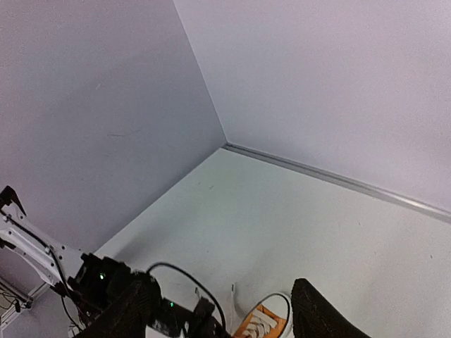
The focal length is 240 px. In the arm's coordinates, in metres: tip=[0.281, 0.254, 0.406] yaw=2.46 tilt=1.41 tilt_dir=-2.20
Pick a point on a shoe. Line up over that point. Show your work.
Shoe: pixel (268, 320)
Going straight down, the gripper lands: below the image
Gap right in the image ≈ -0.026 m
Gap up in the image ≈ 0.097 m
Image right, in the arm's axes = (cos(yaw), sin(yaw)) = (cos(2.46), sin(2.46)) = (-0.777, 0.630)
Image up, in the arm's axes = (-sin(yaw), cos(yaw)) = (-0.630, -0.777)
Move = gap right × image right + gap up × image up = -0.026 × (-0.777, 0.630) + 0.097 × (-0.630, -0.777) = (-0.041, -0.092) m
New position = tip + move = (0.281, 0.254) + (-0.041, -0.092) = (0.240, 0.162) m
Distance to move = √((-0.041)² + (-0.092)²) = 0.101 m
Lined up before the move (within 0.02 m)? 0.101 ≥ 0.02, so no
